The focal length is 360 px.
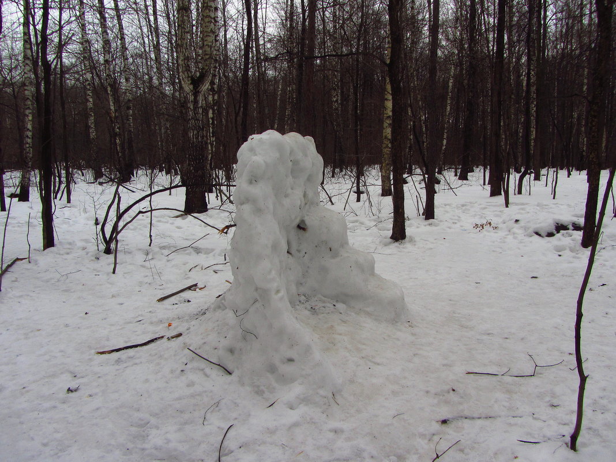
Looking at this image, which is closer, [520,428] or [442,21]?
[520,428]

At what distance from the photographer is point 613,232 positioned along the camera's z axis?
6434mm

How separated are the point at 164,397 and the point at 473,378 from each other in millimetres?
2241

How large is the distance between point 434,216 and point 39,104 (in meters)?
8.09

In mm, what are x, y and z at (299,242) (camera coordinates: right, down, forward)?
(-86, 111, 3492)

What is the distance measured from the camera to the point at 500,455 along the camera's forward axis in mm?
2025

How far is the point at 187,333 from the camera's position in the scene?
10.2 ft

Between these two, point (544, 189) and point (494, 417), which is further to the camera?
point (544, 189)

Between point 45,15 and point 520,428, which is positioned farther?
point 45,15

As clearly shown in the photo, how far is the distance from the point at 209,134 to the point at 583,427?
418 inches

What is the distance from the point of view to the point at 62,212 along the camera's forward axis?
865 centimetres

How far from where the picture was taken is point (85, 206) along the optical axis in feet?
31.1

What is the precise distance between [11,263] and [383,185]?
8.20 m

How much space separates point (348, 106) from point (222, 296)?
19312mm

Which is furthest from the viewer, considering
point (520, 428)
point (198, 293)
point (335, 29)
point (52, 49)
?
point (335, 29)

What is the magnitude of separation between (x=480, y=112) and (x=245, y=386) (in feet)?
65.0

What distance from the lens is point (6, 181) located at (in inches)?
619

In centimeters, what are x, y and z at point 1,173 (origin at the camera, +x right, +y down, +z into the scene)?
(-627, -118, 745)

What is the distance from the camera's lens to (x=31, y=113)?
10844 mm

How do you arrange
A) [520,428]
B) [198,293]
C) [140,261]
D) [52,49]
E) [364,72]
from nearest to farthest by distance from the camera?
[520,428] < [198,293] < [140,261] < [52,49] < [364,72]

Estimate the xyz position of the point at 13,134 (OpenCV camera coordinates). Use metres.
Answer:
(-20.70, -6.81, 25.62)

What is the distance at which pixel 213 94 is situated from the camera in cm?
1182

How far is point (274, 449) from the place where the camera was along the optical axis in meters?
2.04
